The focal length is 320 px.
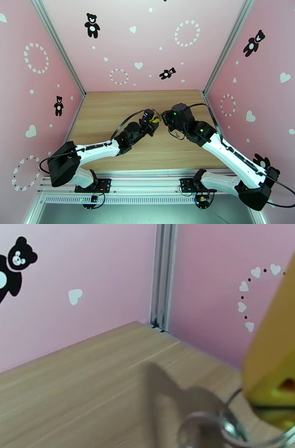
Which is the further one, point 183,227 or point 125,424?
point 183,227

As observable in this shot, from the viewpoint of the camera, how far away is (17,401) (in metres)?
0.489

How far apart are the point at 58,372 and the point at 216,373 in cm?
30.4

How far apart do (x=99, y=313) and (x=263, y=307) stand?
1.193 ft

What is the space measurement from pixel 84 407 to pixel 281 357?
466 mm

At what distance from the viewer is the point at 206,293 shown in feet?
2.383

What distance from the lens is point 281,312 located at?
2.61 inches

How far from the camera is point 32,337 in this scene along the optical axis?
602 millimetres

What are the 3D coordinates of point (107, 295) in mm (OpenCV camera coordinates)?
(-92, -93, 711)

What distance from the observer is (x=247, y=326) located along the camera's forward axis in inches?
26.31

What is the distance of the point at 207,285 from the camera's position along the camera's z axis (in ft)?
2.365

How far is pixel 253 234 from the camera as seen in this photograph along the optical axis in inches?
23.56

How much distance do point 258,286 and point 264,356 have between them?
601mm

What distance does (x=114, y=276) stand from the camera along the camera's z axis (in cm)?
71.0

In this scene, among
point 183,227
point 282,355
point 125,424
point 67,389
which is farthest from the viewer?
point 183,227

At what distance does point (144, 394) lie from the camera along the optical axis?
52.3 cm

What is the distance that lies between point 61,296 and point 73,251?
0.095 meters

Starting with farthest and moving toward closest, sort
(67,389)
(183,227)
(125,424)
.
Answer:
1. (183,227)
2. (67,389)
3. (125,424)

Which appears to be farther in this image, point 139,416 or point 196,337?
point 196,337

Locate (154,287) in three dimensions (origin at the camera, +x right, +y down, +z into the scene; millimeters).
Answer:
(20, -125, 811)

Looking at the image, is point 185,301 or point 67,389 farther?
point 185,301

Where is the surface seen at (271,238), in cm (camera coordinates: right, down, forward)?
(24.7, -19.7, 56.9)
